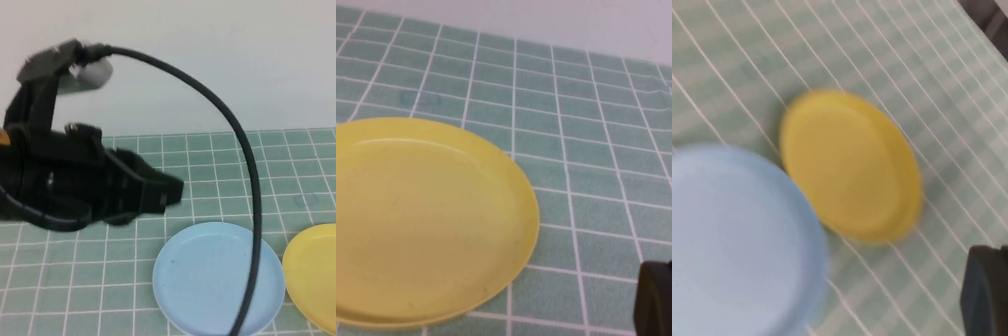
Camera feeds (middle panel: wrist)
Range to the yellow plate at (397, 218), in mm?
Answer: roughly 299 mm
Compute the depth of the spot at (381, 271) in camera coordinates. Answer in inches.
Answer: roughly 10.4 in
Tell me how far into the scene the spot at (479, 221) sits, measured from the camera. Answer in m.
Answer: roughly 0.310 m
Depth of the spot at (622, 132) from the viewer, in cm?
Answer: roughly 43.0 cm
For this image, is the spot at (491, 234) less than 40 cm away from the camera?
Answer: yep
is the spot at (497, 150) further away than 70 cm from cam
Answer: nope
